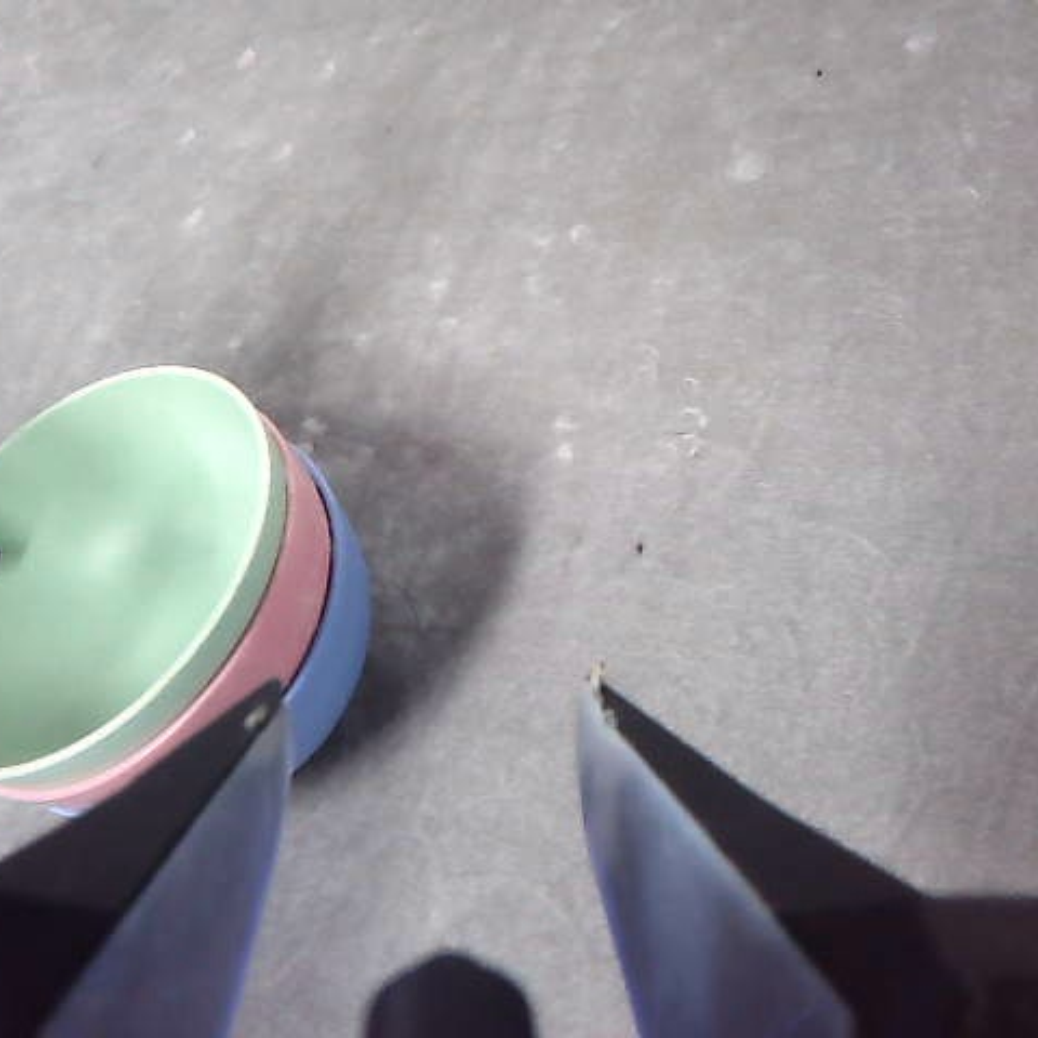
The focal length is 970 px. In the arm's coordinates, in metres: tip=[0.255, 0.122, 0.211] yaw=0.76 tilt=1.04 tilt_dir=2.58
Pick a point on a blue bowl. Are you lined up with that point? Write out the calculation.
Blue bowl: at (318, 693)
Going straight down, the gripper lands at: (681, 976)
Offset right in the picture ~ -0.093 m
Offset up in the picture ~ 0.076 m
Picture right, in the arm's axes = (cos(yaw), sin(yaw)) = (cos(0.76), sin(0.76)) = (0.725, 0.689)
Picture up, in the arm's axes = (-sin(yaw), cos(yaw)) = (-0.689, 0.725)
Move = offset right * picture right + offset up * picture up = -0.093 * (0.725, 0.689) + 0.076 * (-0.689, 0.725) = (-0.120, -0.009) m
Goal = tip + move = (0.255, 0.122) + (-0.120, -0.009) = (0.135, 0.113) m
Length of the move = sqrt((-0.120)**2 + (-0.009)**2) = 0.120 m
Lined up (within 0.02 m)? 0.120 >= 0.02, so no
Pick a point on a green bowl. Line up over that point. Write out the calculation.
Green bowl: at (130, 509)
Going straight down, the gripper lands at: (681, 976)
Offset right in the picture ~ -0.180 m
Offset up in the picture ~ 0.165 m
Picture right, in the arm's axes = (cos(yaw), sin(yaw)) = (cos(0.76), sin(0.76)) = (0.725, 0.689)
Picture up, in the arm's axes = (-sin(yaw), cos(yaw)) = (-0.689, 0.725)
Move = offset right * picture right + offset up * picture up = -0.180 * (0.725, 0.689) + 0.165 * (-0.689, 0.725) = (-0.244, -0.004) m
Goal = tip + move = (0.255, 0.122) + (-0.244, -0.004) = (0.011, 0.118) m
Length of the move = sqrt((-0.244)**2 + (-0.004)**2) = 0.244 m
Already lined up (within 0.02 m)? 0.244 >= 0.02, so no
